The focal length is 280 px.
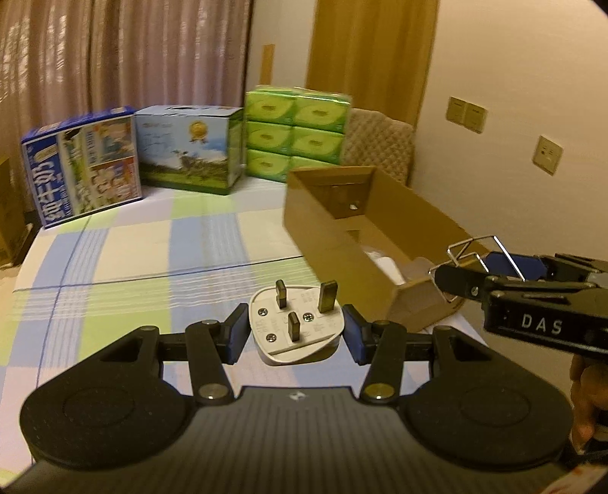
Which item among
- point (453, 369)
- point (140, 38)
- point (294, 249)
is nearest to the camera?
point (453, 369)

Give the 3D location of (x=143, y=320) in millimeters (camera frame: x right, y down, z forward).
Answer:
(-226, 115, 362)

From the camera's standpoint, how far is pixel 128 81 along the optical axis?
44.27 inches

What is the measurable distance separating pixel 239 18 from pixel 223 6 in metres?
0.122

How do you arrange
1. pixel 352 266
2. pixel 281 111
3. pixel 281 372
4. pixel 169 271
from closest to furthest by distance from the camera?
pixel 281 372 → pixel 352 266 → pixel 169 271 → pixel 281 111

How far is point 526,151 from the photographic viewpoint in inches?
23.95

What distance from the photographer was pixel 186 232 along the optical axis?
54.6 centimetres

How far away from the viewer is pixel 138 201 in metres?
0.616

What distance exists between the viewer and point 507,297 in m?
0.100

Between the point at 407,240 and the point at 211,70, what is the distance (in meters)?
1.373

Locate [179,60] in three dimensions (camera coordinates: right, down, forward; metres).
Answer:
(-0.626, -0.960, 1.187)

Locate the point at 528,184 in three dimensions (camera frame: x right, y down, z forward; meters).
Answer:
(0.693, -0.172, 0.626)

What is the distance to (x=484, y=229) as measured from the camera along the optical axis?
809 millimetres

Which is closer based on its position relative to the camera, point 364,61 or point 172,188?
point 172,188

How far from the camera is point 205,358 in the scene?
2.98 inches

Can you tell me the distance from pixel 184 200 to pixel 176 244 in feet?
0.574

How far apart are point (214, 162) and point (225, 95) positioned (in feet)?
3.451

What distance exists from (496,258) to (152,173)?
2.437ft

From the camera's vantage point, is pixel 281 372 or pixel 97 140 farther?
pixel 97 140

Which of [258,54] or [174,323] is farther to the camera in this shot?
[258,54]

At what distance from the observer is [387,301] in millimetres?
306

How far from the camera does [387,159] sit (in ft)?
3.153

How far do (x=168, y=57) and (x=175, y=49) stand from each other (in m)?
0.057
